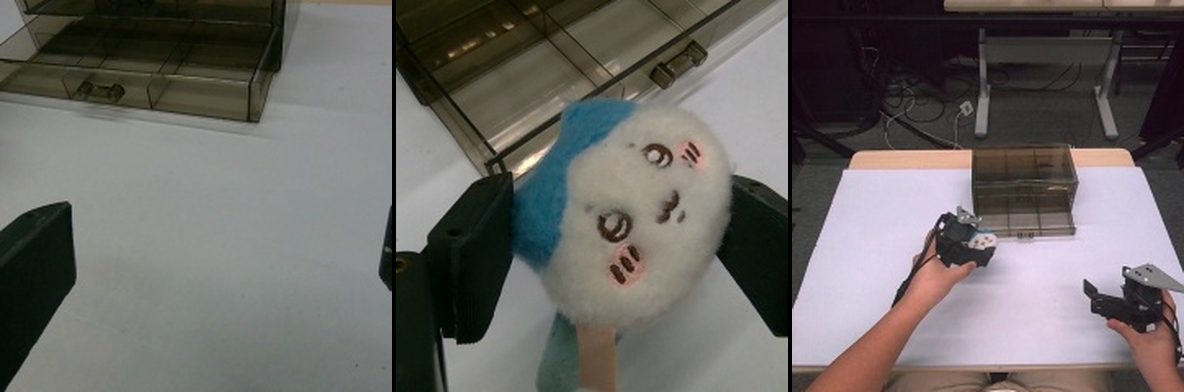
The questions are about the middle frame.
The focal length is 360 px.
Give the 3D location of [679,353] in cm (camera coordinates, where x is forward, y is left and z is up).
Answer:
(14.6, -3.6, -6.5)

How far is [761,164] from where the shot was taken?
18.5 cm

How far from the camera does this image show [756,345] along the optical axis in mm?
148

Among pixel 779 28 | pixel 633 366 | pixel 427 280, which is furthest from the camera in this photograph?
pixel 779 28

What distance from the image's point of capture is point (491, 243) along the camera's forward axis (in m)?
0.080

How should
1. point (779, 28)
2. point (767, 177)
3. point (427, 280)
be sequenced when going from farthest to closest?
point (779, 28) → point (767, 177) → point (427, 280)

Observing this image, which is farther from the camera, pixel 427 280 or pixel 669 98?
pixel 669 98

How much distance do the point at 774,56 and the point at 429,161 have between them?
0.685ft

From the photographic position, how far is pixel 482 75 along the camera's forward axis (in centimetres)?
19.8

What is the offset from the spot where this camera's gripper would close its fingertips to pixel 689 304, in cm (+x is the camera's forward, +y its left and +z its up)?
(4.1, -3.3, -4.0)

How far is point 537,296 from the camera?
0.153 m

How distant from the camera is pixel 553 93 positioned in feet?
0.644

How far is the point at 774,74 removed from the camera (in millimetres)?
210

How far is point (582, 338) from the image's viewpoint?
0.078 m

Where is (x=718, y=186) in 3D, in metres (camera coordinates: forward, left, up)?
(0.084, -0.030, 0.002)

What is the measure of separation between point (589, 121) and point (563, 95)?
0.117 metres

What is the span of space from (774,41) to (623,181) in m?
0.202

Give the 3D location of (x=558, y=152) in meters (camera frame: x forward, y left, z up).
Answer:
(0.086, 0.008, 0.010)

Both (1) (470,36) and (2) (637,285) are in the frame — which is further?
(1) (470,36)

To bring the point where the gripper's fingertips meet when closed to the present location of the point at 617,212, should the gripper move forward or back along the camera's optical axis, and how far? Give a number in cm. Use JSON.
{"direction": "back", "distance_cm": 3.5}

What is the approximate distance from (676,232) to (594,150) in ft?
0.086

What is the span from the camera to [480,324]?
7.6cm

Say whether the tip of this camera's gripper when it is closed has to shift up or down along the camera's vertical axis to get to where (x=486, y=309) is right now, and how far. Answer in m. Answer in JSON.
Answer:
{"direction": "down", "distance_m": 0.018}

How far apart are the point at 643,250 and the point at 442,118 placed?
5.84 inches

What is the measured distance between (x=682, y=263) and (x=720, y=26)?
0.581 ft

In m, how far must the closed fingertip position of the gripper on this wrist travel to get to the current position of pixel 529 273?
0.063

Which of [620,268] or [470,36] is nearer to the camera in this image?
[620,268]
